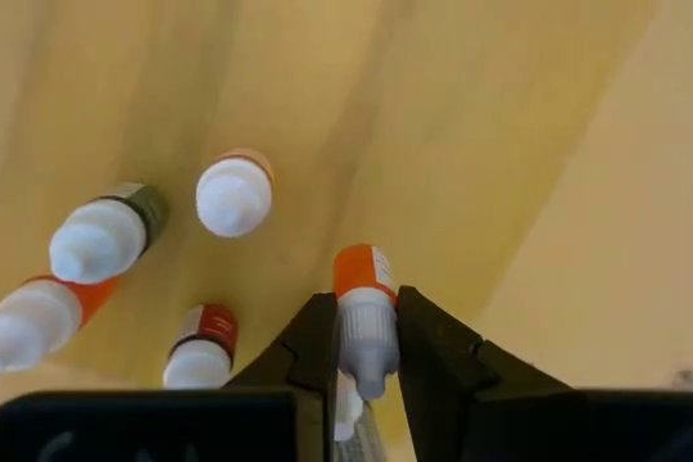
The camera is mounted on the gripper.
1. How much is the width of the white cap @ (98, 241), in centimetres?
Best guess: 2.2cm.
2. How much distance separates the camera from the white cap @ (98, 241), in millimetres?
Its depth is about 86mm.
